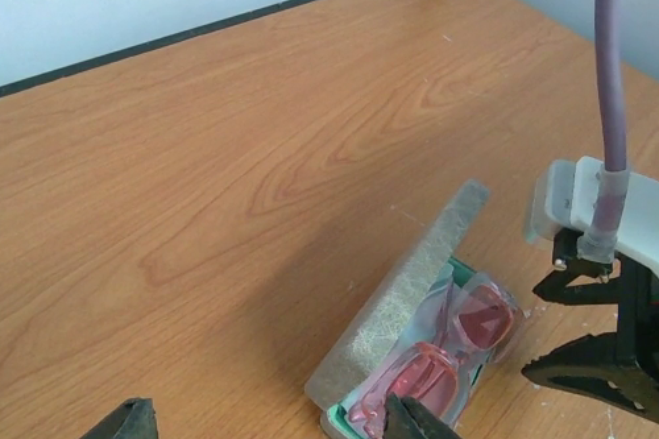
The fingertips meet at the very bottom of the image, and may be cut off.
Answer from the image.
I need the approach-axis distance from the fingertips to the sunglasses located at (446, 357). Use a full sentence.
The approach depth from the fingertips to the sunglasses located at (446, 357) is about 0.168m.
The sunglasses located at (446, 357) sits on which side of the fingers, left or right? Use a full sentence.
Relative to the gripper, the sunglasses located at (446, 357) is on the right.
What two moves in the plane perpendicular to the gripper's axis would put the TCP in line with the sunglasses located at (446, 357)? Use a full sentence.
In gripper coordinates, pointing the fingers straight at the sunglasses located at (446, 357) calls for a shift of 0.101m to the right and 0.110m down.
